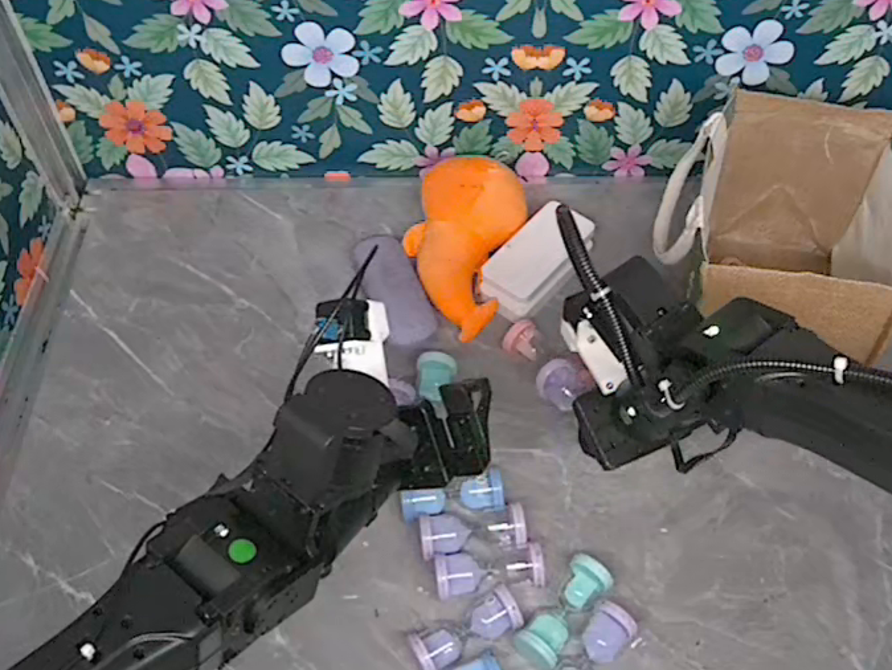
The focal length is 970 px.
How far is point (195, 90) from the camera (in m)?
1.155
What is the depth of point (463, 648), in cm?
85.1
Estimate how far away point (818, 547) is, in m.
0.928
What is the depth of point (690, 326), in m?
0.708
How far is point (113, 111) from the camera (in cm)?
117.6
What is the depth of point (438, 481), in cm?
68.6
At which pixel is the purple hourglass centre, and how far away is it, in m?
(436, 649), 0.832 m
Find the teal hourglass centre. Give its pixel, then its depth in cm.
(589, 577), 88.3 cm
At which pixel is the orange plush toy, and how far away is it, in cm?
(471, 205), 110.3 cm
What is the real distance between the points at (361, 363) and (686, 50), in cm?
62.7
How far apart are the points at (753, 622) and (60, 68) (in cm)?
96.4
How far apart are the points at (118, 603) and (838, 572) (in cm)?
66.7
